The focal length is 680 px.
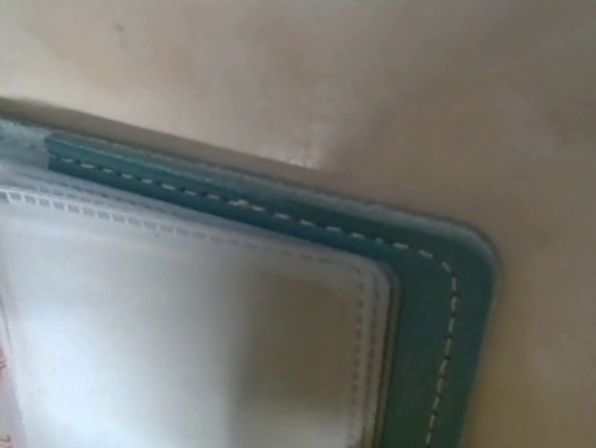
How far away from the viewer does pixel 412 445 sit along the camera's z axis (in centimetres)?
8.3

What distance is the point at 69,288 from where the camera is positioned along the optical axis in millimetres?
91

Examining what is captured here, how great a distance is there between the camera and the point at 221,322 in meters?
0.08

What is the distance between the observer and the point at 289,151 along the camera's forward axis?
0.08m

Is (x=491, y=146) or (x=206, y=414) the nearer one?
(x=491, y=146)

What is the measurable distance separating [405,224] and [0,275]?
59 millimetres

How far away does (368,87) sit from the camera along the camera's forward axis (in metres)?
0.07

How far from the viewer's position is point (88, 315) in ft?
0.30

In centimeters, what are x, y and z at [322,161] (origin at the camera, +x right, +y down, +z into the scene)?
(0.3, -0.7, 7.5)

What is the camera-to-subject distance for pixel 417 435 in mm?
82

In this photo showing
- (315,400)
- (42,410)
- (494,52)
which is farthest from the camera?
(42,410)

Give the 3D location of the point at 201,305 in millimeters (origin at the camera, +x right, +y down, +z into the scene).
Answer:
(-12, 10, 84)

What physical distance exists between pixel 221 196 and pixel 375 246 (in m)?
0.02

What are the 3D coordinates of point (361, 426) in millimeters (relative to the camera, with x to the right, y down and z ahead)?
(8, 25, 84)

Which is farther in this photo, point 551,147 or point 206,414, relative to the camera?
point 206,414

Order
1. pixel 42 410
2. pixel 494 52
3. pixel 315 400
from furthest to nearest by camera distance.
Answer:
pixel 42 410 > pixel 315 400 > pixel 494 52

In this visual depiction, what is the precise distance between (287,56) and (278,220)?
0.02 meters

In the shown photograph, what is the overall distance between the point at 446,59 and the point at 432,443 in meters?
0.05

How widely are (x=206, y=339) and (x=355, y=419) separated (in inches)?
0.83

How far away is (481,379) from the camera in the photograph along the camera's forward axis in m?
0.08

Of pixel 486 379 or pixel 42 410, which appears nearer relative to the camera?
pixel 486 379

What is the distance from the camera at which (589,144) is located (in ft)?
0.20
